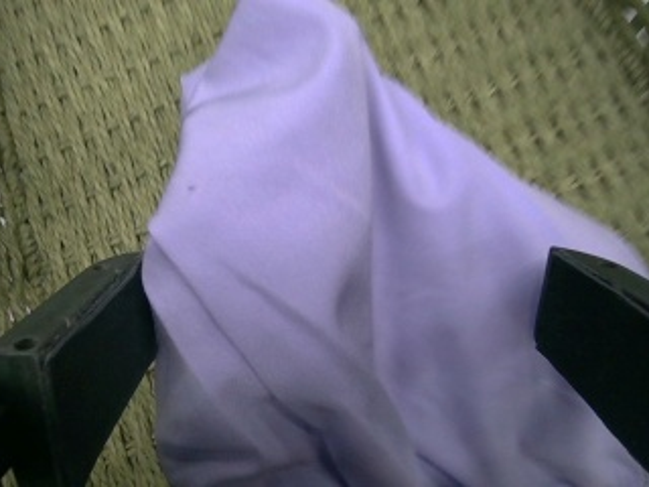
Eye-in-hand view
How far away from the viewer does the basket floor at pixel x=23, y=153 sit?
7.3 inches
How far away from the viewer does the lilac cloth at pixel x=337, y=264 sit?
3.4 inches
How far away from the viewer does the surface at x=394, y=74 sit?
7.2 inches
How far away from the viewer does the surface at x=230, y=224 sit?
3.2 inches
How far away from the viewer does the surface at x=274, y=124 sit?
3.4 inches
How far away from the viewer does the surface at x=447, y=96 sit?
7.0 inches
